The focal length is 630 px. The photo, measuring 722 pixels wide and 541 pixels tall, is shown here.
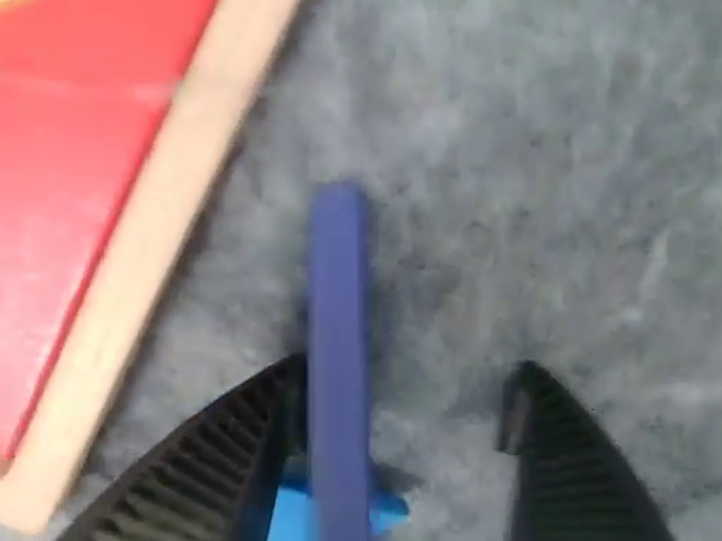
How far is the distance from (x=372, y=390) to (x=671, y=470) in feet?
0.20

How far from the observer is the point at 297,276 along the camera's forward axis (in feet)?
0.36

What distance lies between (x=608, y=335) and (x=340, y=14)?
7.3cm

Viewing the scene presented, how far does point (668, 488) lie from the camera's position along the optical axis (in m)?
0.13

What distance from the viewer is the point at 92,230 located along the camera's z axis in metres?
0.10

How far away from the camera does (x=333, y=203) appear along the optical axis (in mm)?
103

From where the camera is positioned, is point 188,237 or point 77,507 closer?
point 188,237

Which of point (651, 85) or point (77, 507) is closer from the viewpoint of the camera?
point (651, 85)

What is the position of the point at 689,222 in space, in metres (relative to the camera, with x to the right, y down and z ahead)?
(0.056, -0.008, 0.111)

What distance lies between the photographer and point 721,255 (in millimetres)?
113

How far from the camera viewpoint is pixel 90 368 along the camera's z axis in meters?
0.10

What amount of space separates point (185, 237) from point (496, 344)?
5.9cm

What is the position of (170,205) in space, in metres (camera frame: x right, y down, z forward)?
(-0.030, -0.010, 0.098)

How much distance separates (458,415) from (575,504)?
0.04m

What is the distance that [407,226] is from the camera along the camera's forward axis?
109 millimetres

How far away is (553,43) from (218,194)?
60 mm

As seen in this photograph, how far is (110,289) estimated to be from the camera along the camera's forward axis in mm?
101

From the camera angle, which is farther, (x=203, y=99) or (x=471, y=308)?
(x=471, y=308)

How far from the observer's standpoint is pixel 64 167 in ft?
0.31

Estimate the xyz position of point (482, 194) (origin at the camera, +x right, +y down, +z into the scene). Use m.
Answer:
(0.021, -0.013, 0.108)

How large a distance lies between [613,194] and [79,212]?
0.09m
